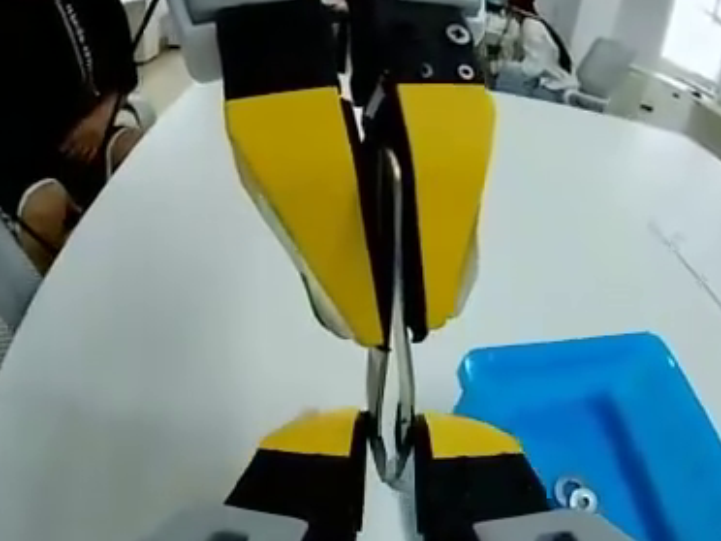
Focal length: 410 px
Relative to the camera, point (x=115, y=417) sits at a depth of 17 centimeters.
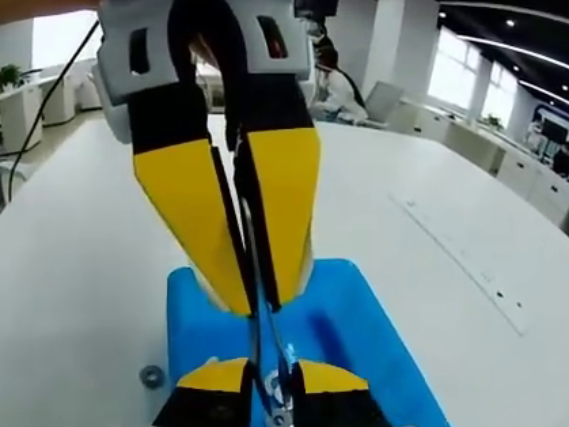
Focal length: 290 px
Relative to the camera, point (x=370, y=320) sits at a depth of 16 centimeters.
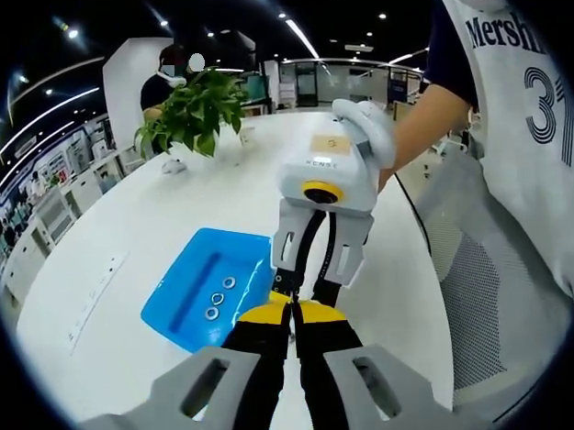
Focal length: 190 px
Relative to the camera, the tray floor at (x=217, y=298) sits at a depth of 24 centimeters.
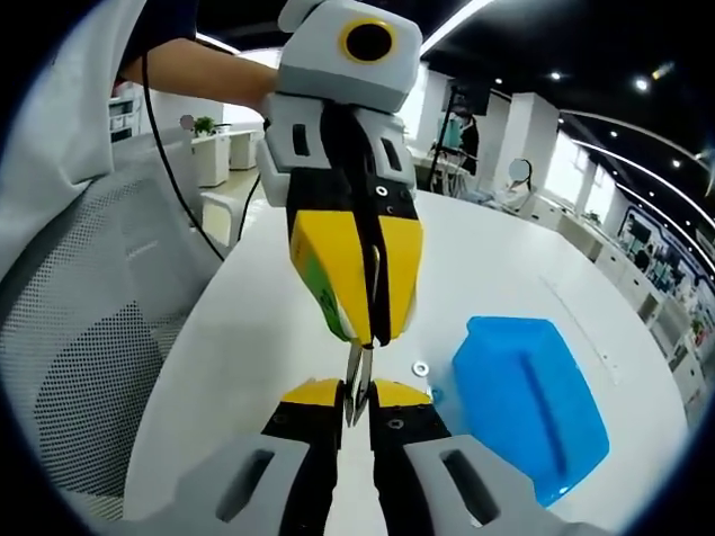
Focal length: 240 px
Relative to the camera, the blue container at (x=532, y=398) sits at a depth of 17 centimeters.
